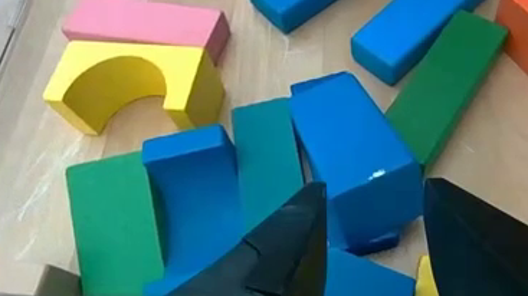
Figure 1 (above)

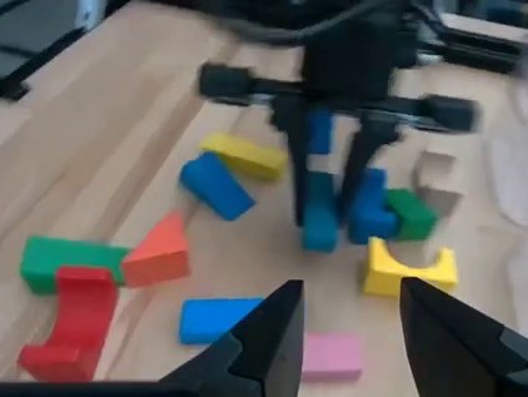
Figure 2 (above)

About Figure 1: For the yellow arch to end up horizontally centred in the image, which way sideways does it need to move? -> Right
